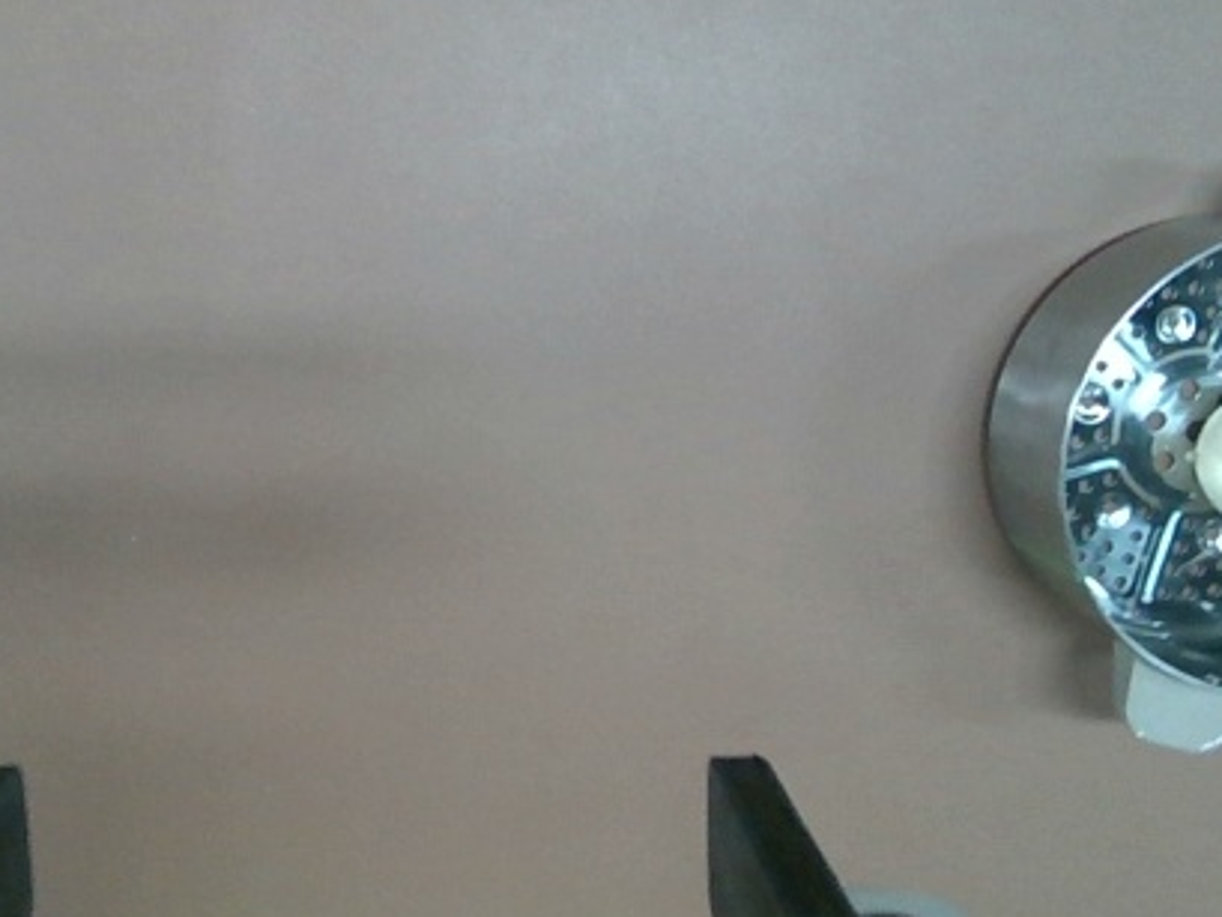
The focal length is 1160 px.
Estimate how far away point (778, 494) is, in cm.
63.2
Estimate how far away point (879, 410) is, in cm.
62.6
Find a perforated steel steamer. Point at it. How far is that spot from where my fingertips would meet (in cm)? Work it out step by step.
Where the fingertips would meet: at (372, 775), depth ≈ 16.4 cm
Perforated steel steamer: at (1190, 327), depth ≈ 61.8 cm
Ahead = object depth - fingertip depth = 61.8 - 16.4 = 45.4 cm
Right of the fingertips ≈ 41.1 cm
Down from the fingertips ≈ -7.4 cm
Straight-line distance = √(ahead² + right² + down²) = √(45.4² + 41.1² + (-7.4)²) = 61.7 cm
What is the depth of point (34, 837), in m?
0.662
